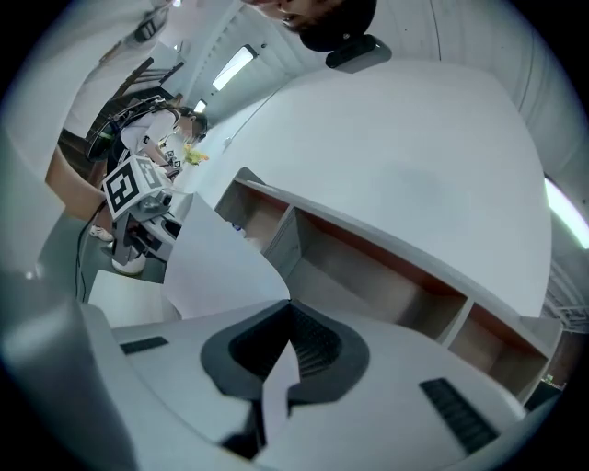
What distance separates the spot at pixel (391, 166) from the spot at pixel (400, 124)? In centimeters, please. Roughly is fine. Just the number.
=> 19
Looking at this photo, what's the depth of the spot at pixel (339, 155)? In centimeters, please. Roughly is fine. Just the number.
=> 40
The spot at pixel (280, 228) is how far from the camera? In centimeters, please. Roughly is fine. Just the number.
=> 26
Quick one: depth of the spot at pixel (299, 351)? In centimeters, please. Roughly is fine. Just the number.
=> 9
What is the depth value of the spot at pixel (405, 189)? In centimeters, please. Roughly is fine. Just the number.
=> 27
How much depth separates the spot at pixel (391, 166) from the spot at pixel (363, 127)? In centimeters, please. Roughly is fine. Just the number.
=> 8
